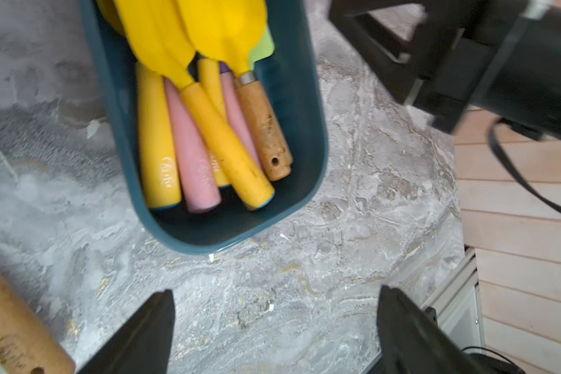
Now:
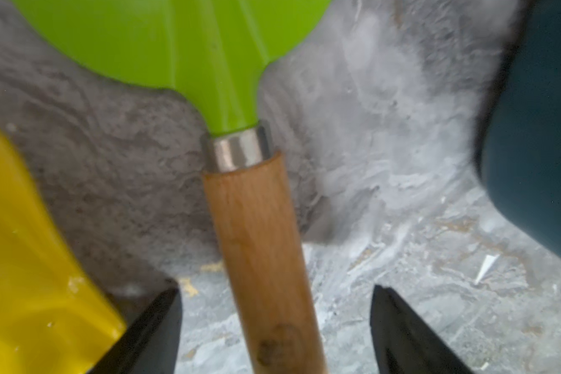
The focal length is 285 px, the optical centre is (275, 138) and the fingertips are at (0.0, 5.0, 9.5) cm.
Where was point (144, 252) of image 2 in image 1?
out of view
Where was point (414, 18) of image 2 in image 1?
[55, 165]
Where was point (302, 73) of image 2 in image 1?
out of view
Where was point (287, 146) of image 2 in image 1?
[5, 252]
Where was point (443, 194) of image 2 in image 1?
[140, 227]
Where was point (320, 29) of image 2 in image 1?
out of view
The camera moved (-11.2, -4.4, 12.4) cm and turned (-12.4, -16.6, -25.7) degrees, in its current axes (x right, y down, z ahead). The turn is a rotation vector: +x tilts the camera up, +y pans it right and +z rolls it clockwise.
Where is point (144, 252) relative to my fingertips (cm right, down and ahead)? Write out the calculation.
In image 1: out of view, so can't triangulate
Depth by eye ≈ 8.4 cm
Right of the camera ≈ -3.9 cm
Down from the camera ≈ 3.1 cm
From the fingertips = (right, down, depth) - fingertips = (-3.9, 3.1, 8.4) - (0.0, 5.0, 9.5) = (-3.9, -1.9, -1.1) cm
Between the fingers? no
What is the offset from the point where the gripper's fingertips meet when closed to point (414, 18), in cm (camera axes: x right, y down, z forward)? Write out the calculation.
In image 1: (55, 165)
Lens distortion: small
Without the rotation = (55, 165) rotated by (12.4, 16.6, 25.7) degrees = (179, 35)
Shift in x = 179 - 414 = -235 px
Pixels from centre = 179 - 275 = -96 px
Depth = (focal length × move right - pixels from centre × move ahead) / shift = (285 × (-11.2) - (-96) × 12.4) / (-235) = (-3192 - (-1190.4)) / (-235) = -2001.6 / (-235) = 8.5 cm
Right of the camera ≈ 4.2 cm
Down from the camera ≈ -3.4 cm
From the fingertips = (right, down, depth) - fingertips = (4.2, -3.4, 8.5) - (0.0, 5.0, 9.5) = (4.2, -8.4, -1.0) cm
Between the fingers? no
